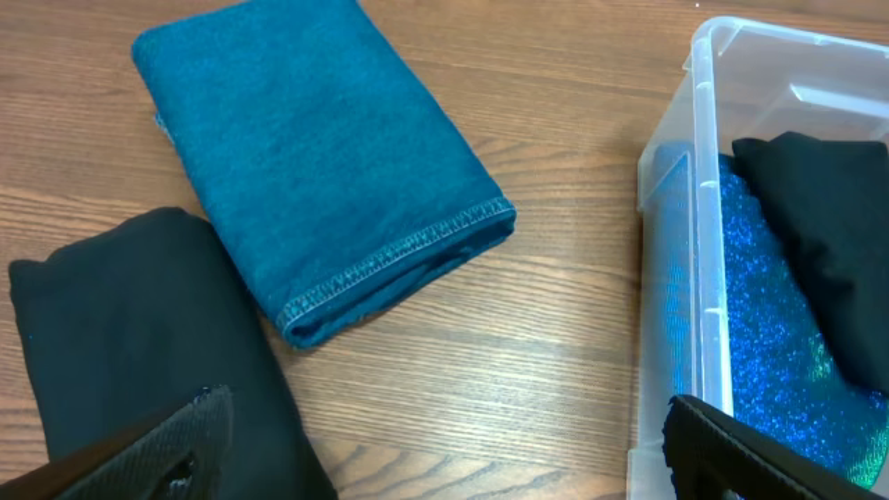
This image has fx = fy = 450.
how much do we shift the wrist sideways to center the fingers on the black cloth at (x=816, y=179)
No need to be exact. Tell me briefly.
282 mm right or so.

tcp to the black cloth at (x=816, y=179) along the approach axis, how far
No need to be exact. Tell me briefly.
260 mm forward.

